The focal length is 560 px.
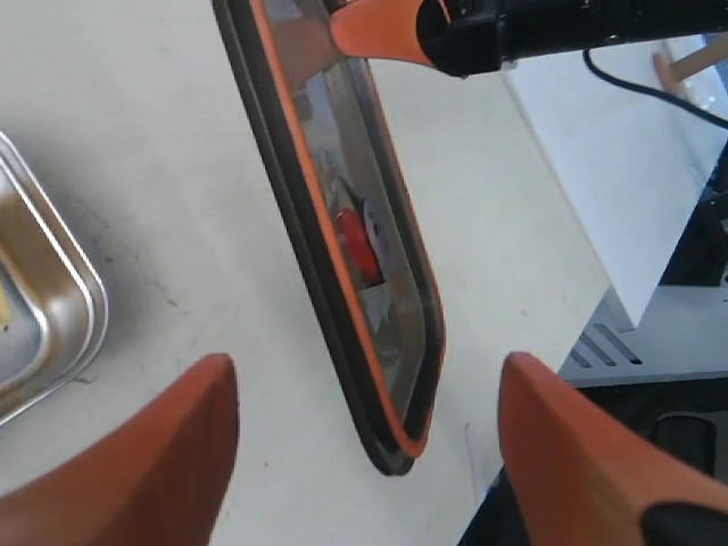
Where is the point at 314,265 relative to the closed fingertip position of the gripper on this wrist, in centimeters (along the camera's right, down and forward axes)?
(-2.0, -2.5, 9.0)

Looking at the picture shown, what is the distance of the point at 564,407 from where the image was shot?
9.2 centimetres

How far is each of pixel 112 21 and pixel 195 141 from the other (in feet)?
0.337

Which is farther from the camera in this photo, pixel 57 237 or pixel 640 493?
pixel 57 237

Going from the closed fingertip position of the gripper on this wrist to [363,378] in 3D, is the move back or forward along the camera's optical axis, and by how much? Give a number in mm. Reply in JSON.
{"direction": "forward", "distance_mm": 97}

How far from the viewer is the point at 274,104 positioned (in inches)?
7.89

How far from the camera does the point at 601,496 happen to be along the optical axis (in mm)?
75

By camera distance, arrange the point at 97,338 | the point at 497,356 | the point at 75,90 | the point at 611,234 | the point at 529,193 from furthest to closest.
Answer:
the point at 611,234 → the point at 529,193 → the point at 497,356 → the point at 75,90 → the point at 97,338

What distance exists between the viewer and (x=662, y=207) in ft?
3.521

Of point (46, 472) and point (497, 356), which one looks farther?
point (497, 356)

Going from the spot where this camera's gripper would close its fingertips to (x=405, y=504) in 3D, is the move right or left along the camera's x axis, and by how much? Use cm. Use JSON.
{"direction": "right", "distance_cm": 3.3}

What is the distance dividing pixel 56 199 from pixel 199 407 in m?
0.305

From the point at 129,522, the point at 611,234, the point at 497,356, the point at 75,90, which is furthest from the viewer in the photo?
the point at 611,234

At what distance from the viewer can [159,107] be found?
0.416 metres

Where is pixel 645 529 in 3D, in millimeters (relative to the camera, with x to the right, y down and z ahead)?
(32, 31, 63)

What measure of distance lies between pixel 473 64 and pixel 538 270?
484mm

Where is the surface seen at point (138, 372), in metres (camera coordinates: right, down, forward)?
(-0.137, 0.076, 0.346)

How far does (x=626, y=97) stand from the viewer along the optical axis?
1.131 meters

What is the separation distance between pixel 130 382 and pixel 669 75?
4.809 feet

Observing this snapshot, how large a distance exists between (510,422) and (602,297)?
2.459 ft

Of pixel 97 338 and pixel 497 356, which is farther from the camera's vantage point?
pixel 497 356

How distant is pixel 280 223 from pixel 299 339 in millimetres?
95

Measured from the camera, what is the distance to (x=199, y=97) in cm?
44.3

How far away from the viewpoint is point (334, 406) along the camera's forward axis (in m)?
0.435

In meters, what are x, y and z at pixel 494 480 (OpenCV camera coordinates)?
(0.124, 0.218, 0.529)

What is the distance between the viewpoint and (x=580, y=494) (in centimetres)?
8.1

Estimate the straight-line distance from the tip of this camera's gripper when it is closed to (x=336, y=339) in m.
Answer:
0.096
